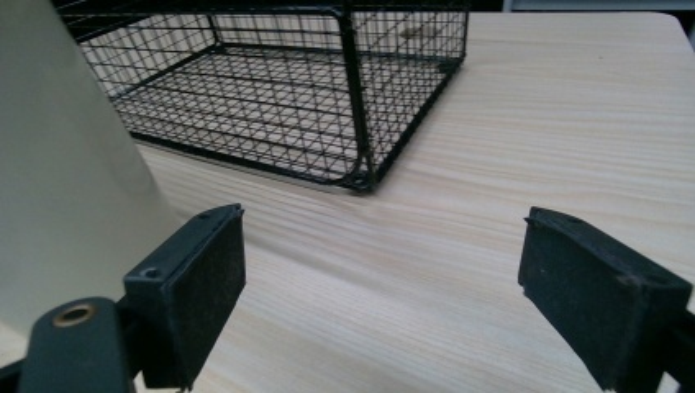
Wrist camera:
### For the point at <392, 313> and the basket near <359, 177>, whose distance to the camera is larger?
It would be the basket near <359, 177>.

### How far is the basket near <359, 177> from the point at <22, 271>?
15.5 centimetres

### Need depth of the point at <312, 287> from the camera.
I'd say 17.1 centimetres.

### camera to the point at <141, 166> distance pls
14.7 centimetres or so.

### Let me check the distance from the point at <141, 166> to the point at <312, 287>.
They're about 9.2 centimetres apart.

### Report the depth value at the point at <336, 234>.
It's about 19.4 centimetres away.

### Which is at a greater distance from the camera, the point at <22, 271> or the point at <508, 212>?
The point at <508, 212> is the farther one.

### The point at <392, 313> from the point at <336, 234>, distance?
About 5.5 centimetres apart.

